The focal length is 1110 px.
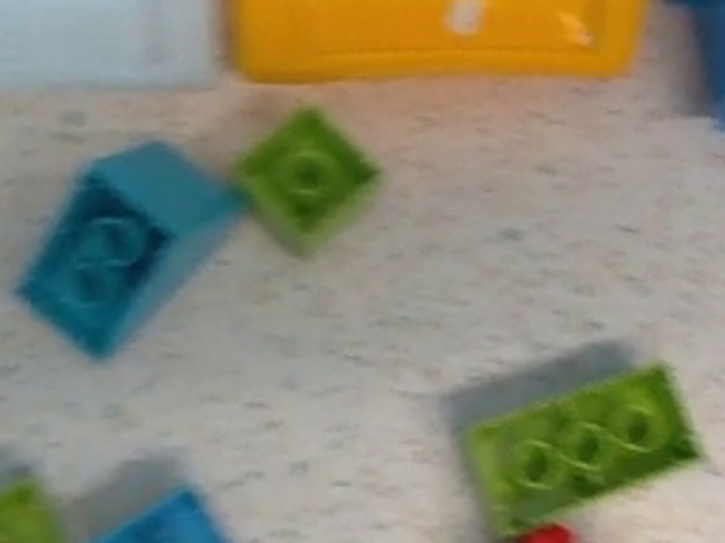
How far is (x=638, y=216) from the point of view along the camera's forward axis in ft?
1.156

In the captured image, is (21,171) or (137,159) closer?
(137,159)

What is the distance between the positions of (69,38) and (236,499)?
133 mm

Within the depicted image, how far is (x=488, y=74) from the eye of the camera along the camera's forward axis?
13.22 inches

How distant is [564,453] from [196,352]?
109 millimetres

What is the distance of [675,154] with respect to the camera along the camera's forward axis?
0.361 meters

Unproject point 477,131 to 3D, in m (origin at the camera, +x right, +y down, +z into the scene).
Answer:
(0.038, -0.045, 0.356)

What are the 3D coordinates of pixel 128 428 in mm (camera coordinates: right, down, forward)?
(-63, 44, 317)

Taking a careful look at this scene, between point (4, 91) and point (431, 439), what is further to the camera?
point (4, 91)

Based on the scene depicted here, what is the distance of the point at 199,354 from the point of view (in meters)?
0.326

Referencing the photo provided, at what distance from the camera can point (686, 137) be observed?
0.364 metres

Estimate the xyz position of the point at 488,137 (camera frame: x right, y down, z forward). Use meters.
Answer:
(0.041, -0.044, 0.356)

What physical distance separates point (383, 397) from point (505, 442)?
0.040 m

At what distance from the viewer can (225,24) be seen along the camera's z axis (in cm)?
33.8

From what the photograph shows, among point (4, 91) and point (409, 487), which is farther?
point (4, 91)

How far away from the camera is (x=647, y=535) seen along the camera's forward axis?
0.320 m

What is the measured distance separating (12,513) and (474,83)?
18.8 centimetres

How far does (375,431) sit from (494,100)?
116 mm

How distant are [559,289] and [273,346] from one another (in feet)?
0.294

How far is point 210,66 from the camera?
31.8 centimetres

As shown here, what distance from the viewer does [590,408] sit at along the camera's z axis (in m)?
0.315
